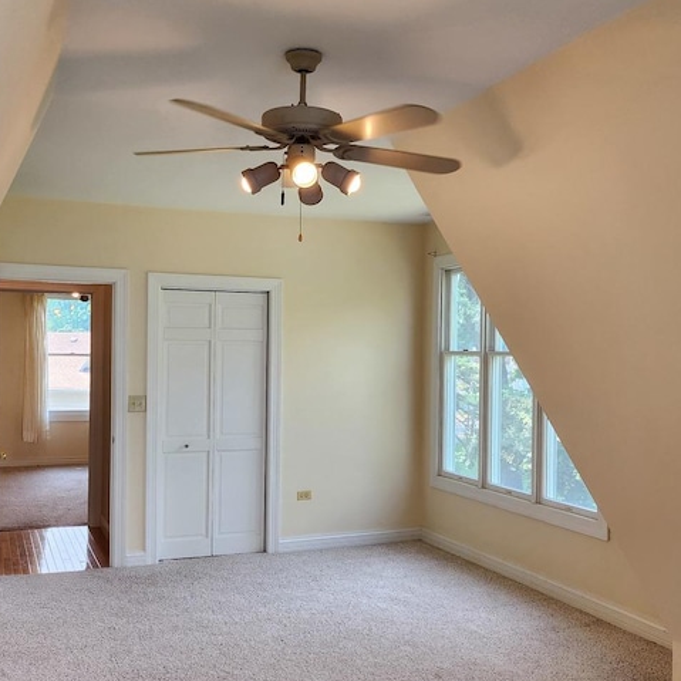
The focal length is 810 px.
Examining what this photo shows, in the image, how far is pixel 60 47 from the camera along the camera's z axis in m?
2.71

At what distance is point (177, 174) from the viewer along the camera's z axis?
4.66m

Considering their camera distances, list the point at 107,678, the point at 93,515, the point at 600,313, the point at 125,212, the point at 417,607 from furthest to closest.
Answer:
the point at 93,515
the point at 125,212
the point at 417,607
the point at 107,678
the point at 600,313

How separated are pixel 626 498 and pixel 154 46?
2.54 metres

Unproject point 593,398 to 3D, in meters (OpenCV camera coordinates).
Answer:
(1.01, 0.23, 3.24)

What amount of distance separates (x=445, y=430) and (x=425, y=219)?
5.44ft

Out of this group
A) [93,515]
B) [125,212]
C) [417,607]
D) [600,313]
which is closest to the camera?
[600,313]

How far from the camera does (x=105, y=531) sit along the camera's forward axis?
6.92m

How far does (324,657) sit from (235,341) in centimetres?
271

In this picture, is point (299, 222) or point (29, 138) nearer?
point (29, 138)

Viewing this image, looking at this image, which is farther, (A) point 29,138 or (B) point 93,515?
(B) point 93,515

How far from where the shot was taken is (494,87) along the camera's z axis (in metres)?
3.05

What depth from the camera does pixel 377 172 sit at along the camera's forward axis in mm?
4631

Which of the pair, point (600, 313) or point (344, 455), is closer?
point (600, 313)

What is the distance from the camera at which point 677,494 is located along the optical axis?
10.0 ft

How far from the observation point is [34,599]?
16.2 feet

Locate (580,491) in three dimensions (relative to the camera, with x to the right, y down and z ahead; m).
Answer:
(1.46, 0.92, 4.92)

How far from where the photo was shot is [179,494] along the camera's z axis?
19.5 ft

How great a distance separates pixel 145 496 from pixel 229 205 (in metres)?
2.15

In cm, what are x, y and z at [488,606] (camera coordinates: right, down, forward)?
(89, 161, 486)

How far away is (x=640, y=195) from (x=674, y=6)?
54 cm

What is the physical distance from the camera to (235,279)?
6035 mm

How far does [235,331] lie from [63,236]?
139cm
